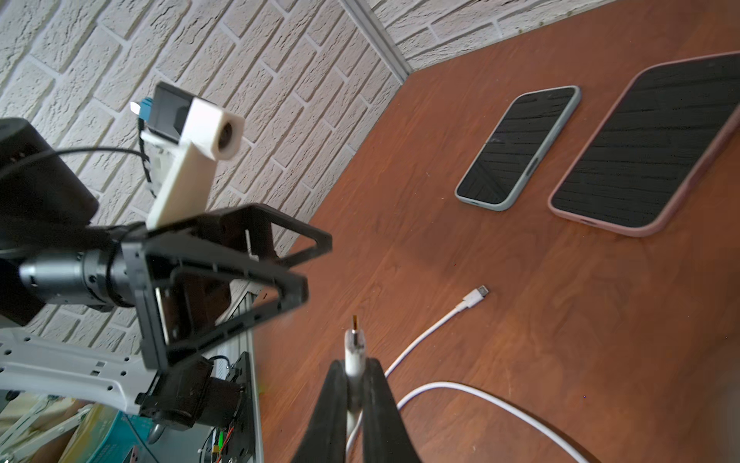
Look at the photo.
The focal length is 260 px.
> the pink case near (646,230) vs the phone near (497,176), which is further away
The phone sits farther back.
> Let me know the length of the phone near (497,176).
About 15.6 centimeters.
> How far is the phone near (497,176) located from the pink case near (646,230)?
It's about 13.6 centimeters.
